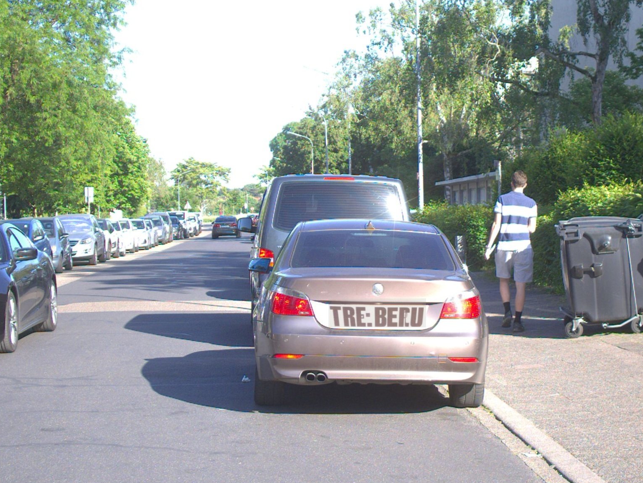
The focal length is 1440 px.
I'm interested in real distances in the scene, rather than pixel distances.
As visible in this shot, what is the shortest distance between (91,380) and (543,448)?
5034 mm

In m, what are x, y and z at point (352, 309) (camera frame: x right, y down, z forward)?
(0.22, 0.47, 10.14)

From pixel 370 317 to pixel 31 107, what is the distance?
63.3 metres

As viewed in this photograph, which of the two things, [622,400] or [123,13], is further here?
[123,13]

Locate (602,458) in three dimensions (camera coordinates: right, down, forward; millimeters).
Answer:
(1723, 1318, 8803)

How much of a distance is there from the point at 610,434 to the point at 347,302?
2053 mm

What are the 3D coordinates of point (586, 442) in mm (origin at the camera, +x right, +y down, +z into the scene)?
(1758, 1322, 9531)

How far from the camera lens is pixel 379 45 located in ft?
255

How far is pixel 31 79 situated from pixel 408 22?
19.6 metres

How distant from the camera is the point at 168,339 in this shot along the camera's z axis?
17.1m

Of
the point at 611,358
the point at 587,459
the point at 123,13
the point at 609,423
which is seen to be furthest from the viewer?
the point at 123,13

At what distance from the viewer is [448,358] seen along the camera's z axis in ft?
33.8

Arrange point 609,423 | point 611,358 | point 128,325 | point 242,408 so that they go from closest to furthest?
point 609,423
point 242,408
point 611,358
point 128,325

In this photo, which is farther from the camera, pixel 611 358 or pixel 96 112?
pixel 96 112

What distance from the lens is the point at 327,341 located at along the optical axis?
1025 cm

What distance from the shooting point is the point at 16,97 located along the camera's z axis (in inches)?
2718

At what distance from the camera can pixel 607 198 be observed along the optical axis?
2060 centimetres

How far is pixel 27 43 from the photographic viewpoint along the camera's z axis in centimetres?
7002

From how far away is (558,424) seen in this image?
34.0ft

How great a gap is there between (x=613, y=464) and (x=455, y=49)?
34.3 m

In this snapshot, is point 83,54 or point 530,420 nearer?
point 530,420

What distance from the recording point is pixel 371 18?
74022 mm

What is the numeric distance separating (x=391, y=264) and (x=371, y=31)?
212 ft
